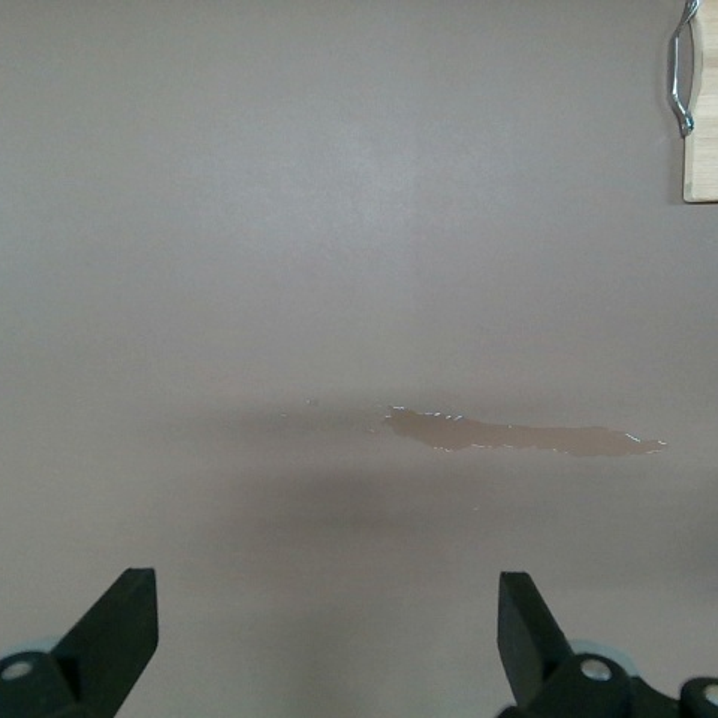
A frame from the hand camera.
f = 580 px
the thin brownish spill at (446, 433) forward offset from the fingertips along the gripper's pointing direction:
41.3 cm.
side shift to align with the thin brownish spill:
Right by 8.9 cm.
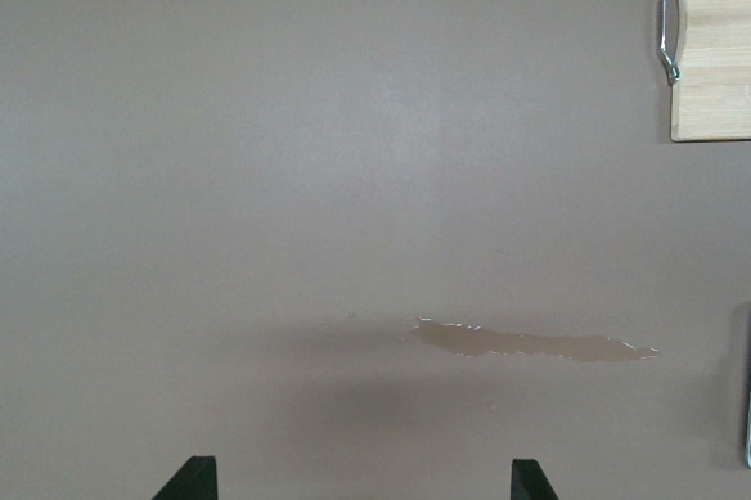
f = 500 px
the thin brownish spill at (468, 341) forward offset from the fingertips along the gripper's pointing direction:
40.7 cm.
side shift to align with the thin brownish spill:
Right by 9.1 cm.
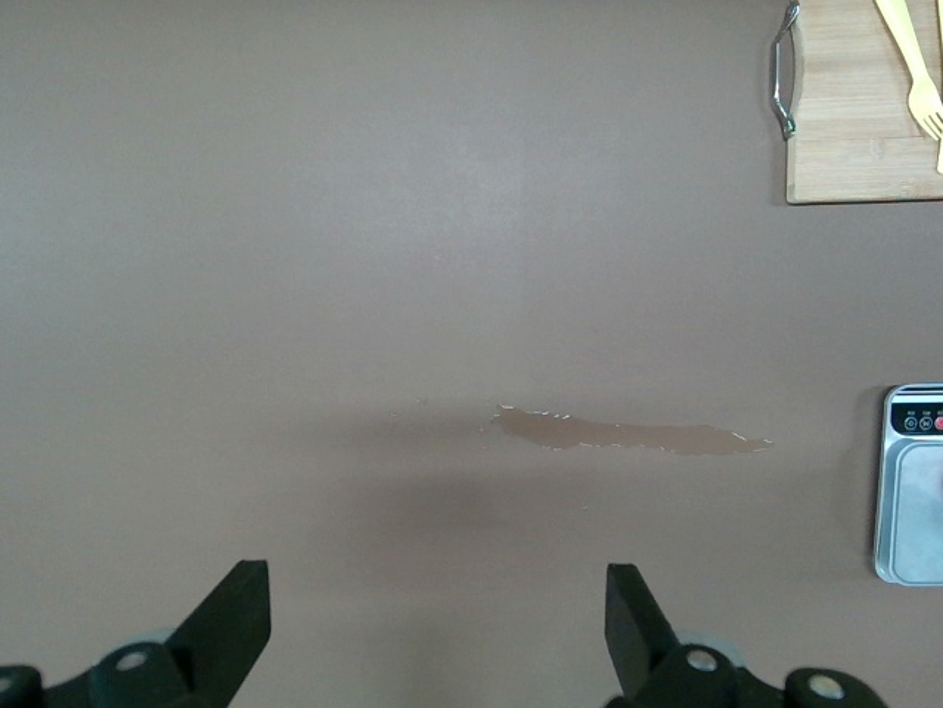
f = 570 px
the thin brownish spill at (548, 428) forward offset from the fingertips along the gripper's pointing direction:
41.0 cm.
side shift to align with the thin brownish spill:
Right by 8.3 cm.
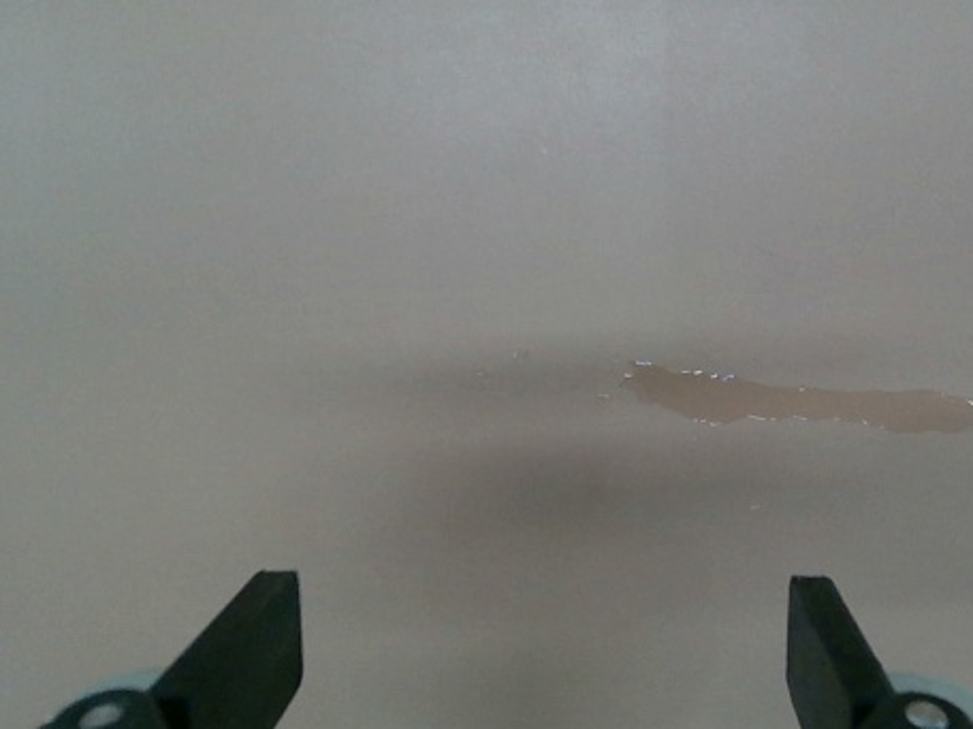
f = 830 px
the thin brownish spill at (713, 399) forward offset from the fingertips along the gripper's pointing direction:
41.4 cm.
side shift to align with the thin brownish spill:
Right by 8.9 cm.
